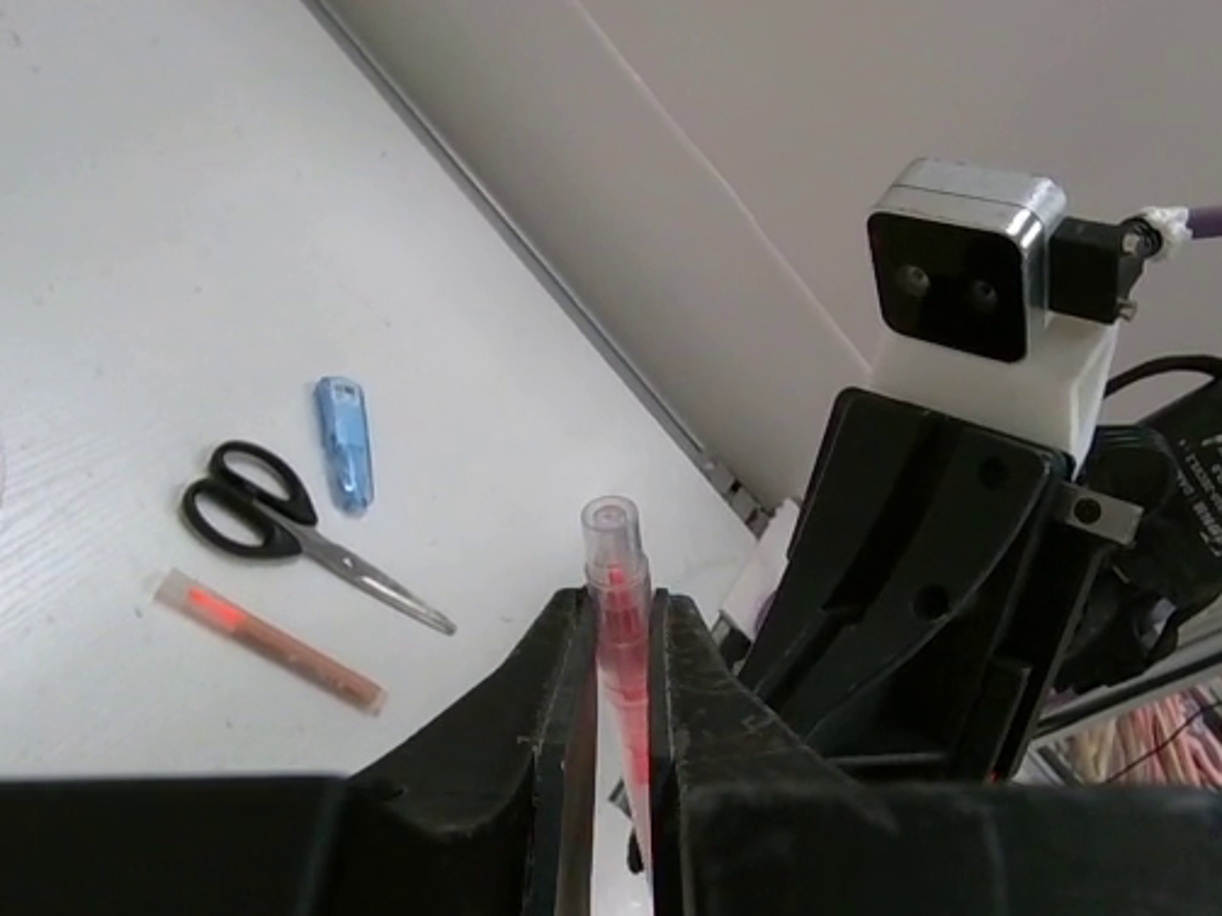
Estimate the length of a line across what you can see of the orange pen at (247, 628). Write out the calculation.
True span ~ 11.7 cm
Endpoints: (163, 583), (384, 701)
Apparent span = sqrt((384 - 163)**2 + (701 - 583)**2) = 251 px
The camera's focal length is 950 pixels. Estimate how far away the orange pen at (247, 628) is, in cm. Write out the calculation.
Depth = focal length * true span / apparent span = 950 * 11.7 / 251 = 44.3 cm
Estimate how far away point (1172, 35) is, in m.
0.609
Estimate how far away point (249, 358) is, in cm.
53.0
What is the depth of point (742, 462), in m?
0.864
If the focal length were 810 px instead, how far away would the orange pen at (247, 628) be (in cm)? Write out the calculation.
Depth = focal length * true span / apparent span = 810 * 11.7 / 251 = 37.8 cm
